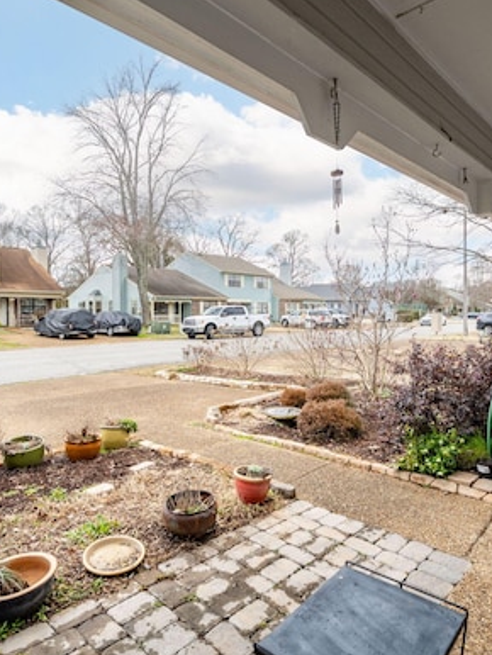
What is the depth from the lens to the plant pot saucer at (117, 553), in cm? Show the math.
Edges: (81, 556), (145, 556)
Physical size parallel to the image plane ≈ 39.5 cm
Apparent size = 145 - 81 = 64 px
Focal length ≈ 430 px
Depth = focal length · physical size / apparent size = 430 · 39.5 / 64 = 265.4 cm
